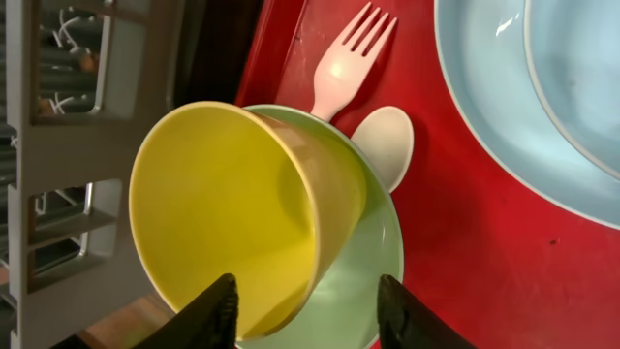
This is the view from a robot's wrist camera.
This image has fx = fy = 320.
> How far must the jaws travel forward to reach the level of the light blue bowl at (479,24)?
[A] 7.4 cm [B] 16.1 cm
A
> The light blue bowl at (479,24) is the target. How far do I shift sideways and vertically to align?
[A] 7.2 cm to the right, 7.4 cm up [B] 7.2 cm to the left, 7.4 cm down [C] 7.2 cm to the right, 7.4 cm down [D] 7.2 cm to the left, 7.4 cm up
A
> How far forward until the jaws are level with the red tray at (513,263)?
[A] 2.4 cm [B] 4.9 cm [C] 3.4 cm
B
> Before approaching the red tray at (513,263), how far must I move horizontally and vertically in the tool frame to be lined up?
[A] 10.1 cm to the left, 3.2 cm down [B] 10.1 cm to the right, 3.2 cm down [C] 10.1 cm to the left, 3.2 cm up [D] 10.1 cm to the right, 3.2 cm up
B
